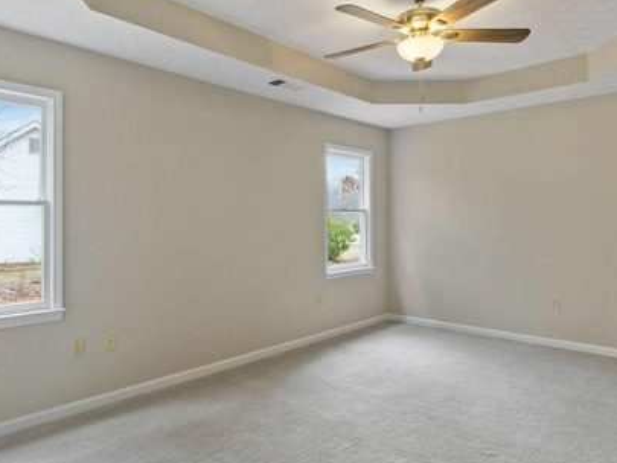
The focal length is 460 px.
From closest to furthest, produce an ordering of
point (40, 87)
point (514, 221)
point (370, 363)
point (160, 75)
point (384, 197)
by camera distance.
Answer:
point (40, 87)
point (160, 75)
point (370, 363)
point (514, 221)
point (384, 197)

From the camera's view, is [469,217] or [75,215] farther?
[469,217]

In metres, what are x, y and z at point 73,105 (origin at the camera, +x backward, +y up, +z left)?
(-3.00, 0.86, 1.60)

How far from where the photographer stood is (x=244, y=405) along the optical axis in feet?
10.6

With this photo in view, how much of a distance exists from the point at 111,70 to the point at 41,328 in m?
1.83

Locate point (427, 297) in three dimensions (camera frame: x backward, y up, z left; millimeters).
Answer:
(-5712, -801, -1437)

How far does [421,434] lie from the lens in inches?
112

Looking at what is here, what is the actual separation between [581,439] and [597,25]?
2.79 metres

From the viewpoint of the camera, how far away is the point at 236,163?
4090 millimetres

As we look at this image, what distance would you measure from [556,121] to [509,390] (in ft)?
9.12

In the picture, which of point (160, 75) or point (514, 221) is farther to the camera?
point (514, 221)

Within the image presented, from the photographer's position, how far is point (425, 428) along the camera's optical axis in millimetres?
2931

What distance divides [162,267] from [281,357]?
152cm

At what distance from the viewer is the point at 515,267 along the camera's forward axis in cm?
506

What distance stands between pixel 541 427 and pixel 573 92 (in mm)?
3043

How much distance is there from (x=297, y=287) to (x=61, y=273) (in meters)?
2.36

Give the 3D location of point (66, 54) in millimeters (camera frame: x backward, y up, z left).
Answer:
(-2953, 1198, 1637)

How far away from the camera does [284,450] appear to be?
8.59ft

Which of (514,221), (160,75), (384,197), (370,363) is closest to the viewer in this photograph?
(160,75)

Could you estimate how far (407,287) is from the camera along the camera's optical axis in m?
5.87

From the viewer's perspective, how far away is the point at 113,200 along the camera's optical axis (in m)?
3.22

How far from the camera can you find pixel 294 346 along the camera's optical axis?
4673mm

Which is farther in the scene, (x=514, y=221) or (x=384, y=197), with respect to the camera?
(x=384, y=197)
